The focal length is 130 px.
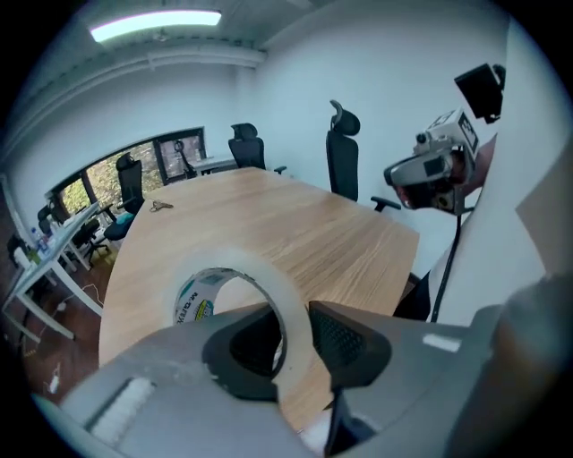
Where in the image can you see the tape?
[260,273]

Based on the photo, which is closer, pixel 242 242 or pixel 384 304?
pixel 384 304

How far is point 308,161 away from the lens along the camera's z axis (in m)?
1.445

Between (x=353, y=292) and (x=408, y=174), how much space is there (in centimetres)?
19.2

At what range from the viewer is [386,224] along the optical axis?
0.379m

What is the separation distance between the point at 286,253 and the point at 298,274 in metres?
0.055

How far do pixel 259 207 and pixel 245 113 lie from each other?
2.440 m

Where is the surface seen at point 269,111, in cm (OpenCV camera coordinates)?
(-28.1, -168.1, 150.8)

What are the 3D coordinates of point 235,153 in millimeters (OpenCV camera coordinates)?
(-609, -883, 1338)

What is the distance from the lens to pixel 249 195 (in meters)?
0.523

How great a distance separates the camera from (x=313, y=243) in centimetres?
29.7

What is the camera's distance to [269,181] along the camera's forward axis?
2.277 feet

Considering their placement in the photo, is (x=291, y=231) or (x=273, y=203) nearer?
(x=291, y=231)

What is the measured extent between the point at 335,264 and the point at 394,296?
0.405 feet

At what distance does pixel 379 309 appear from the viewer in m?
0.172

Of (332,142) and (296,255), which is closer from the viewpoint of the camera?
(296,255)

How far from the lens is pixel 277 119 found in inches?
58.76

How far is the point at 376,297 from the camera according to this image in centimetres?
19.0
